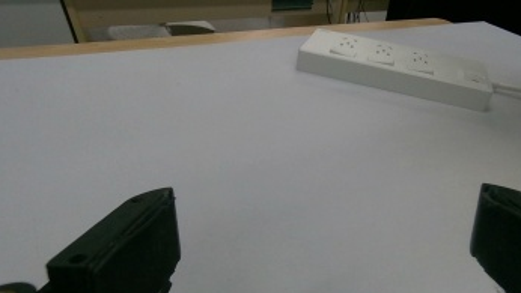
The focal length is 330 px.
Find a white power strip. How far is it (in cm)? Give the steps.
Pixel: (441, 78)
Opposite edges: (301, 46), (491, 88)
Span in pixels = √((491 − 301)² + (88 − 46)²) = 195 px
Actual span ≈ 21.1 cm
Depth = focal length × actual span / span in pixels = 330 × 21.1 / 195 = 35.7 cm
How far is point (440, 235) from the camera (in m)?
0.215
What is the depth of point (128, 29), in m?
1.375
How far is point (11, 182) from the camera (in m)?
0.218
